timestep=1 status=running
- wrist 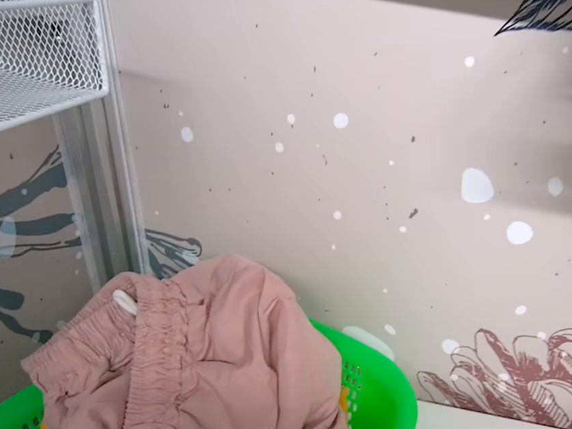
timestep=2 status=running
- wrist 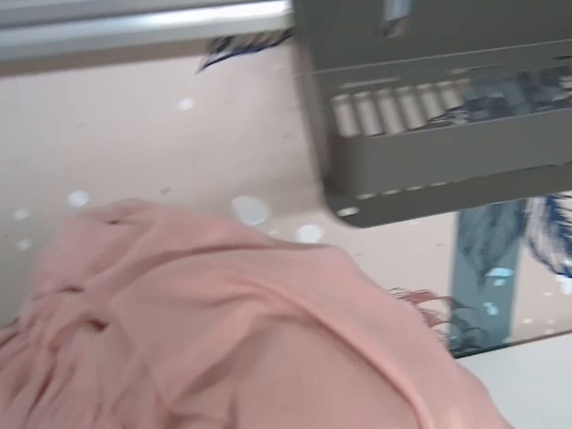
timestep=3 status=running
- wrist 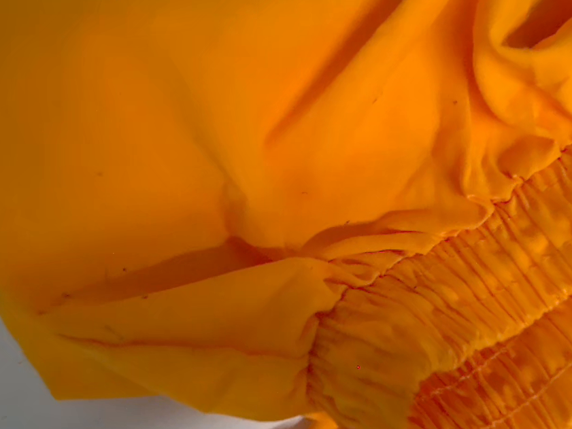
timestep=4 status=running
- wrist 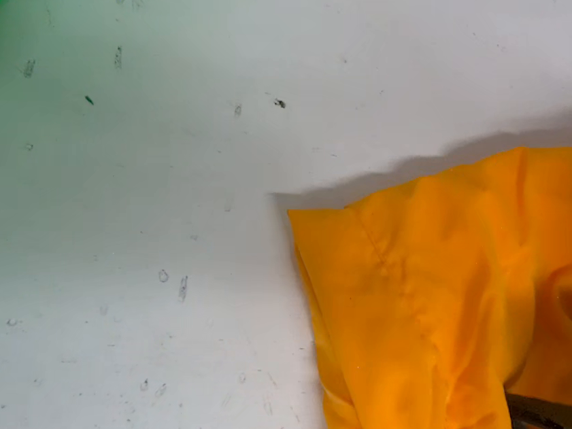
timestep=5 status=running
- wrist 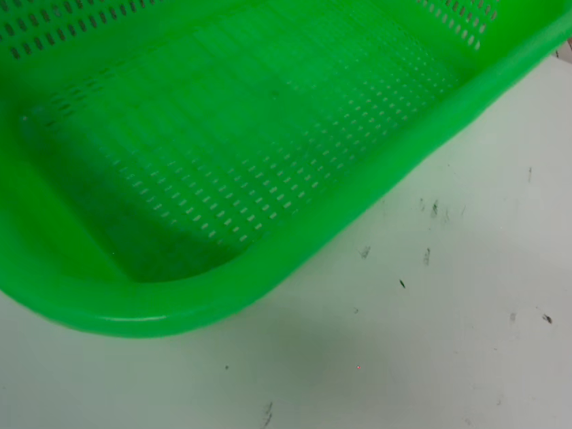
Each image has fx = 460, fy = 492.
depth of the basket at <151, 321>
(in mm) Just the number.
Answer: 153
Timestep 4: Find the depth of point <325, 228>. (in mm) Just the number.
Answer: 231
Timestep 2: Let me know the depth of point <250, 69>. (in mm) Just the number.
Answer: 362
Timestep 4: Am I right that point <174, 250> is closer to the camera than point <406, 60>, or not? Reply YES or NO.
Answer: YES.
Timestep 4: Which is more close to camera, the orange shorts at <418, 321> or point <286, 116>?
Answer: orange shorts at <418, 321>
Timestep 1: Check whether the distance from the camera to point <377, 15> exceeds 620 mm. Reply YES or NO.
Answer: NO.
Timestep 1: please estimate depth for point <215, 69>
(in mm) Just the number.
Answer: 430
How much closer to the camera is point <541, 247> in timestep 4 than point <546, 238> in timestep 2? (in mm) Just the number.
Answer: 233
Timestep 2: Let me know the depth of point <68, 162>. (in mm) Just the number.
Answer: 390
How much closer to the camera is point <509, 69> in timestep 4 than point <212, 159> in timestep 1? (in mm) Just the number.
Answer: 163
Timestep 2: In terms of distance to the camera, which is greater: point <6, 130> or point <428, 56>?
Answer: point <6, 130>
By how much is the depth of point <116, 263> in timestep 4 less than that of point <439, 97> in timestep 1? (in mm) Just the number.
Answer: 147
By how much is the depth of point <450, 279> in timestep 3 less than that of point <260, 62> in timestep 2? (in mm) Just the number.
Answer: 214
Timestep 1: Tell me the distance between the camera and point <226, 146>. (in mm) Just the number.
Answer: 456
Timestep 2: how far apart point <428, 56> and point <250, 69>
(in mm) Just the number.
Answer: 131
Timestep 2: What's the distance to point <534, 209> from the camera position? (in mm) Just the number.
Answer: 456
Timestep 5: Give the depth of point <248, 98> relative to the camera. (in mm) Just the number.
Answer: 337
